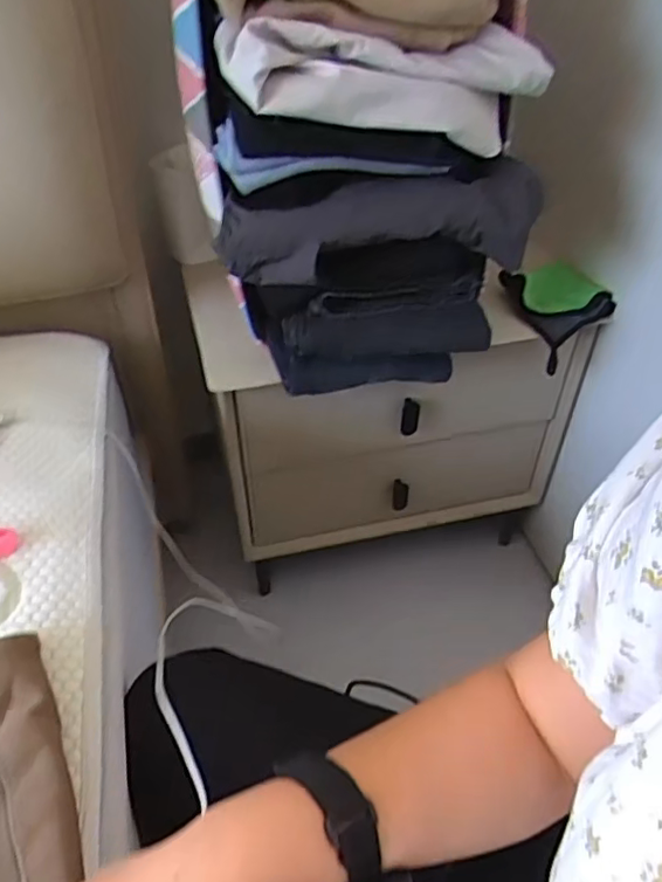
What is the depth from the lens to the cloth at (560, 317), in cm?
80.1
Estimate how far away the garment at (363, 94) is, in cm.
56.5
